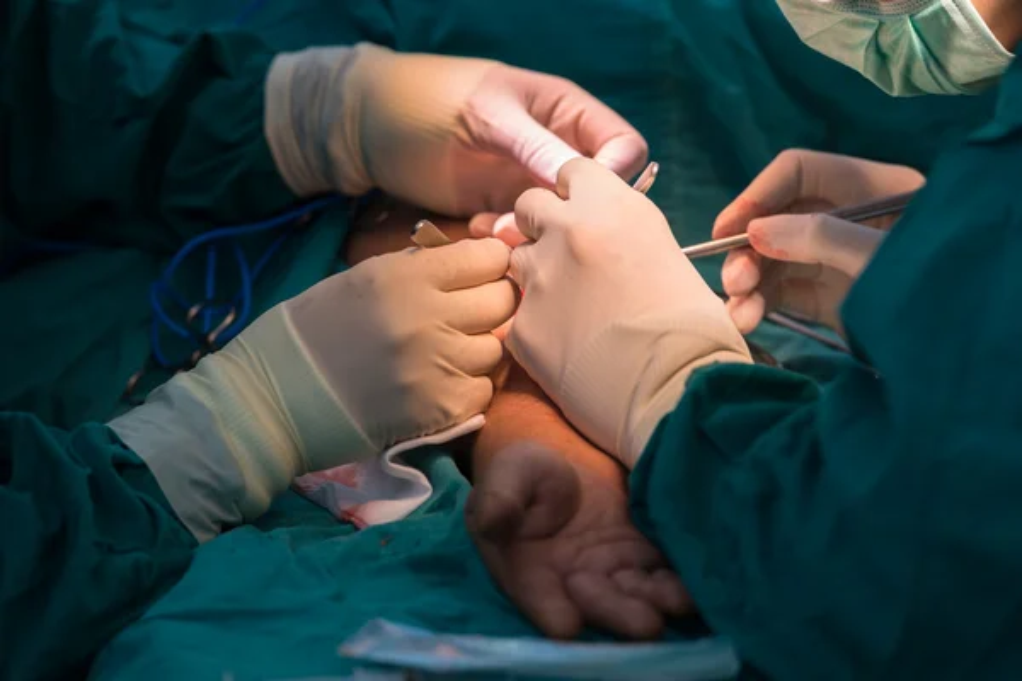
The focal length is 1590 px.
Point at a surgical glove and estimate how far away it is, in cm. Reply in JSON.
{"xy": [329, 380], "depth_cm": 71.7}
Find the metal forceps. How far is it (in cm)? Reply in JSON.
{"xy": [837, 213], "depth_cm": 73.3}
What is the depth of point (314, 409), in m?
0.71
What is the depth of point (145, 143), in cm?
84.7
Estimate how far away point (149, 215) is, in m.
0.88
